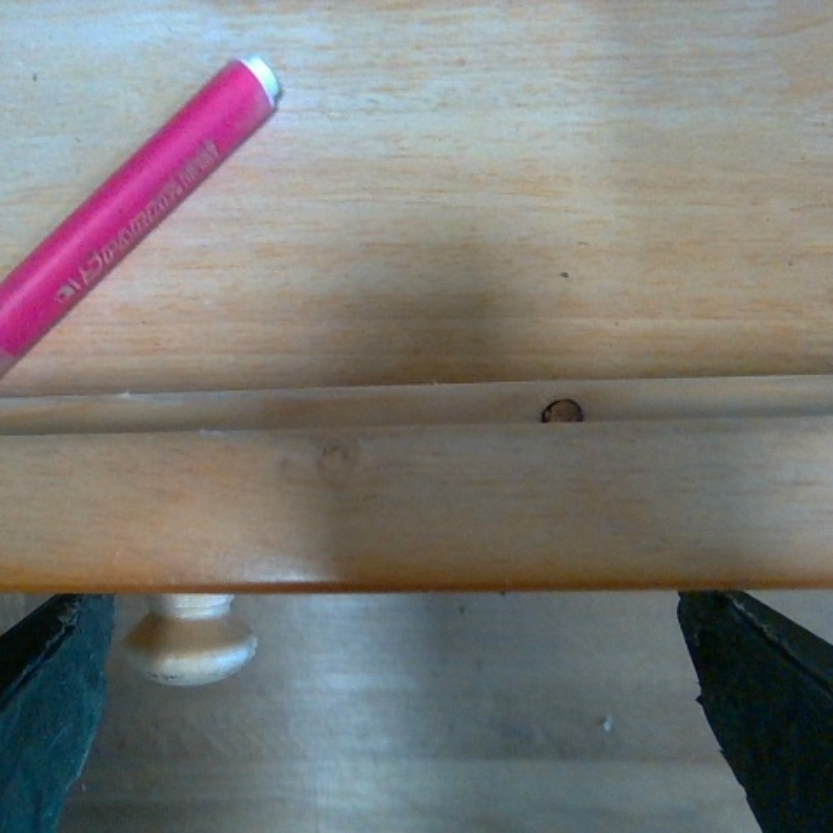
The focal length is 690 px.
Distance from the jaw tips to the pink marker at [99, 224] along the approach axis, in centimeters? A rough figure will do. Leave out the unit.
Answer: 8
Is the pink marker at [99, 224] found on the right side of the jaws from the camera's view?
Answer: Nope
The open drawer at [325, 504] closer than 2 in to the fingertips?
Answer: Yep
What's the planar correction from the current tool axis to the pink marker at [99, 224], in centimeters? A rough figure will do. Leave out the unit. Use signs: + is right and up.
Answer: (-6, 3)
